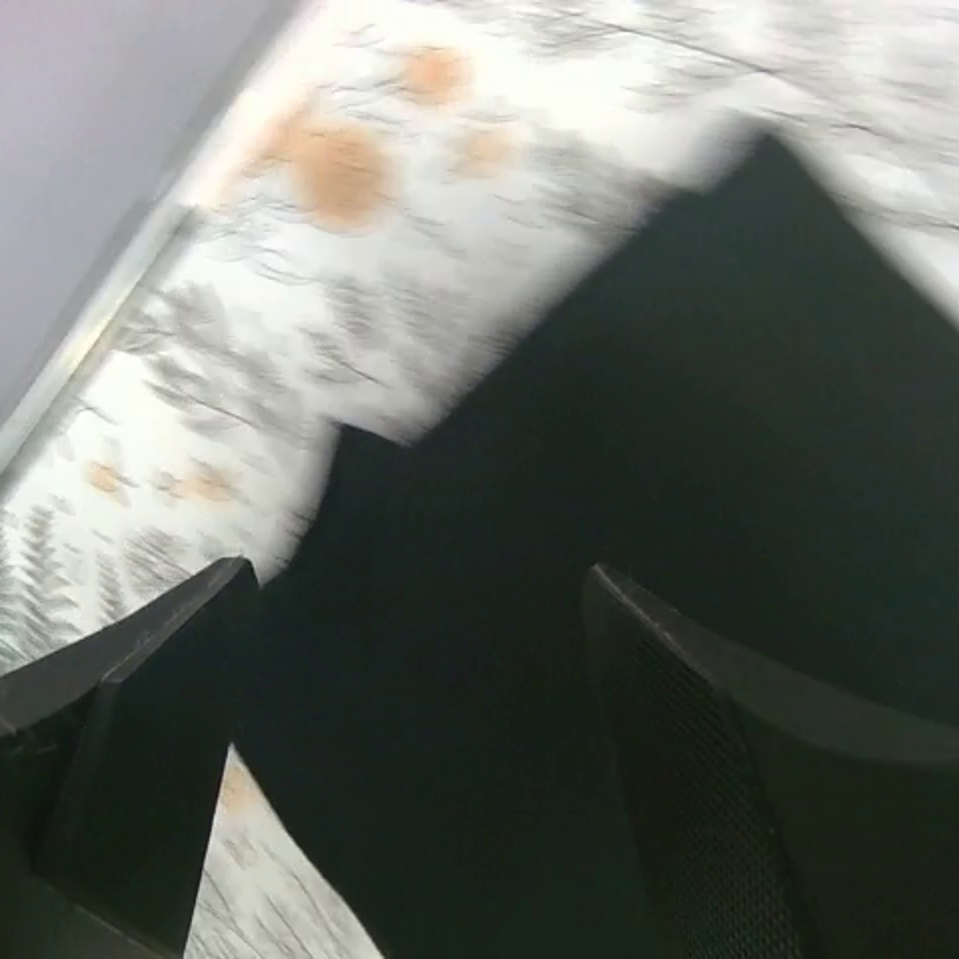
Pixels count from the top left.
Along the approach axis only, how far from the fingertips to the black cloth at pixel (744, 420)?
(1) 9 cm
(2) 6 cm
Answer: (2) 6 cm
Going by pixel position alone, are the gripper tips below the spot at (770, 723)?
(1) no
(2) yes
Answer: (1) no
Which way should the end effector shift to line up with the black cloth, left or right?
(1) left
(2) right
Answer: (2) right
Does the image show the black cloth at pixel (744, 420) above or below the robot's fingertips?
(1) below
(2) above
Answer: (2) above
